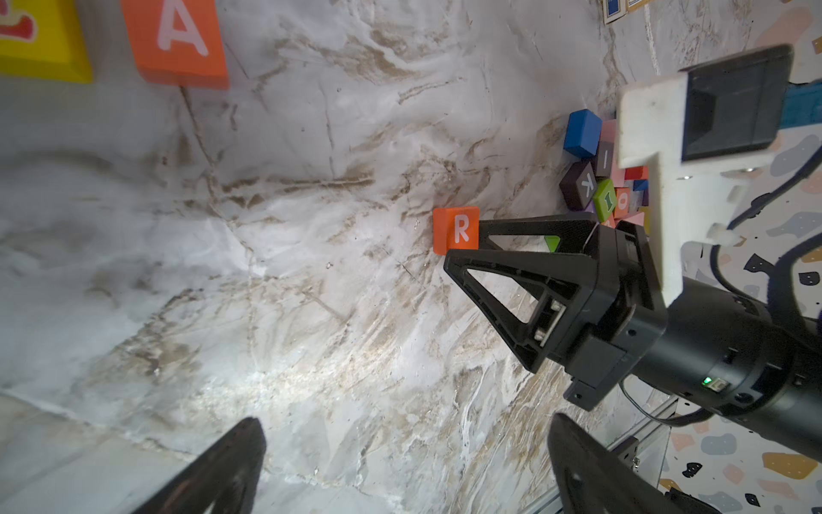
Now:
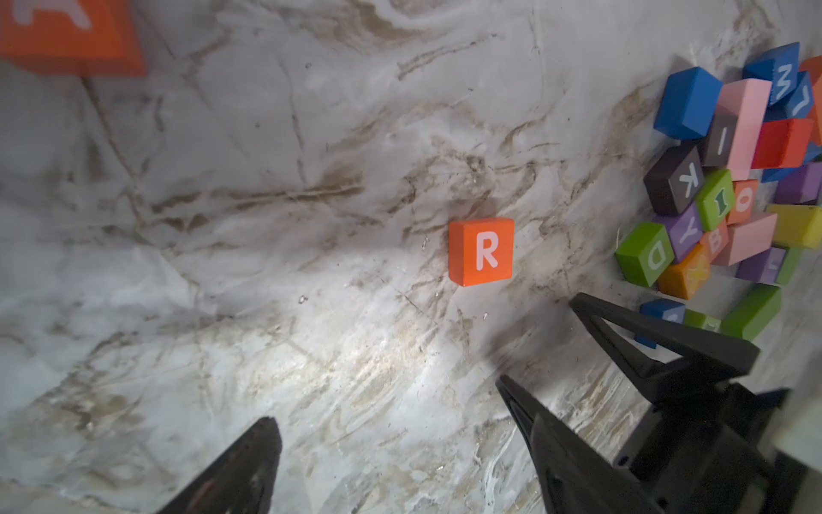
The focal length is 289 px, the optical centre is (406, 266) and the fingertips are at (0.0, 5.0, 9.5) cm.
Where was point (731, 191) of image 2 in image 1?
[614, 194]
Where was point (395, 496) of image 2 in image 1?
[394, 437]
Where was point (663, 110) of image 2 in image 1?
[568, 136]
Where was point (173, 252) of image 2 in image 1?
[235, 223]
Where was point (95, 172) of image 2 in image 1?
[183, 158]
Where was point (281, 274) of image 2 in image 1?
[314, 244]
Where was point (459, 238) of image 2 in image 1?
[442, 219]
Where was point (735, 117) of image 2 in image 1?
[612, 144]
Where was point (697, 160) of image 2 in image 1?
[591, 171]
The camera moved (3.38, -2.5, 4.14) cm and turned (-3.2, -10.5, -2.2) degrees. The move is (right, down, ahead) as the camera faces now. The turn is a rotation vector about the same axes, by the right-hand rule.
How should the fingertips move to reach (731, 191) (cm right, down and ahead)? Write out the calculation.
Match in image 1: (614, 194)
Lens distortion: small, but non-square pixels can throw off triangulation
Depth by eye ≈ 19.6 cm
Right of the camera ≈ 22.1 cm
Down from the camera ≈ -4.9 cm
From the fingertips = (right, down, depth) - fingertips = (22.1, -4.9, 19.6) - (0.0, 5.0, 9.5) = (22.1, -9.9, 10.1) cm
Between the fingers? no
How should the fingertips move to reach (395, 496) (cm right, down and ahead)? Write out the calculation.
Match in image 1: (394, 437)
Lens distortion: small
Without the rotation = (394, 437) rotated by (3.2, 10.5, 2.2) degrees = (441, 417)
Disparity in y = 417 - 496 = -79 px
Pixels from centre = 417 - 266 = 151 px
Depth = (focal length * move down - pixels from centre * move ahead) / disparity = (289 * (-2.5) - 151 * 4.14) / (-79) = (-722.5 - 625.14) / (-79) = -1347.64 / (-79) = 17.1 cm
Right of the camera ≈ -0.7 cm
Down from the camera ≈ 12.7 cm
From the fingertips = (right, down, depth) - fingertips = (-0.7, 12.7, 17.1) - (0.0, 5.0, 9.5) = (-0.7, 7.7, 7.6) cm
Between the fingers? no
